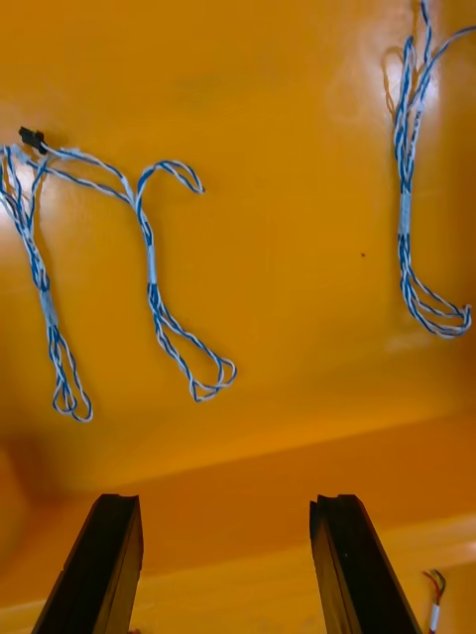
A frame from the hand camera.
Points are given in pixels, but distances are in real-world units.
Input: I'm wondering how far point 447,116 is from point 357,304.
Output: 3.9 inches.
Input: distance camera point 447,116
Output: 7.2 inches.
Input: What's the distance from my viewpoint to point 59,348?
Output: 8.3 inches.
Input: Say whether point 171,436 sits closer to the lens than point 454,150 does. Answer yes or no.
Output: No.
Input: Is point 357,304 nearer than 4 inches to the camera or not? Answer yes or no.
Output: No.
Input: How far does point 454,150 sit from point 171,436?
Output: 8.4 inches.
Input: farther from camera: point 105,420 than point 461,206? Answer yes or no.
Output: Yes.
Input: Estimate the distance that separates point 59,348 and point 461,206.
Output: 8.8 inches.
